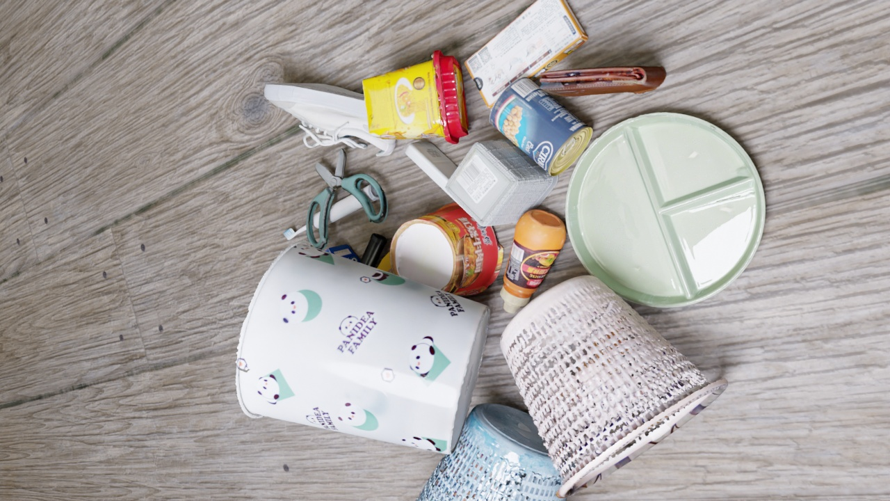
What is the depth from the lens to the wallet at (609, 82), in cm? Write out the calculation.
Opposite edges: (540, 84), (665, 78)
Physical size parallel to the image plane ≈ 14.5 cm
Apparent size = √((665 - 540)² + (84 - 78)²) = 125 px
Focal length ≈ 640 px
Distance from the camera = focal length × physical size / apparent size = 640 × 14.5 / 125 = 74.2 cm
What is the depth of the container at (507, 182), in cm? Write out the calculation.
Opposite edges: (469, 150), (541, 203)
Physical size parallel to the image plane ≈ 11.5 cm
Apparent size = √((541 - 469)² + (203 - 150)²) = 89 px
Distance from the camera = focal length × physical size / apparent size = 640 × 11.5 / 89 = 82.7 cm
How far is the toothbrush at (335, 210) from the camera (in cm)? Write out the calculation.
Opposite edges: (285, 238), (373, 192)
Physical size parallel to the image plane ≈ 16.3 cm
Apparent size = √((373 - 285)² + (238 - 192)²) = 99 px
Distance from the camera = focal length × physical size / apparent size = 640 × 16.3 / 99 = 105.4 cm
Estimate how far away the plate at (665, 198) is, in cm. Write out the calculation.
Opposite edges: (565, 209), (765, 209)
Physical size parallel to the image plane ≈ 23.9 cm
Apparent size = 765 - 565 = 200 px
Distance from the camera = focal length × physical size / apparent size = 640 × 23.9 / 200 = 76.5 cm
